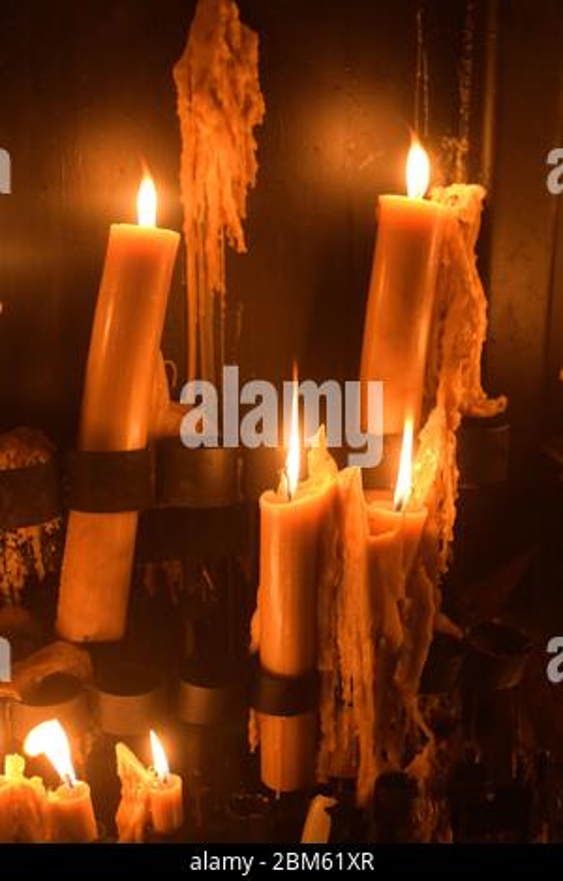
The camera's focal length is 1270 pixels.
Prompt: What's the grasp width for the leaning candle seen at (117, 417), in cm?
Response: 3.7 centimetres.

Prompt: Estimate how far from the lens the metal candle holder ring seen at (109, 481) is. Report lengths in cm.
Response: 71.8 centimetres.

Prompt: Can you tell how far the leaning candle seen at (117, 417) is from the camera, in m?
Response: 0.719 metres.

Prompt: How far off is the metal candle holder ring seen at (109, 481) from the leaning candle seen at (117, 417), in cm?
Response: 3.6 centimetres.

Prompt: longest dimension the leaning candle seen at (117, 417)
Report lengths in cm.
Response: 26.1 centimetres.

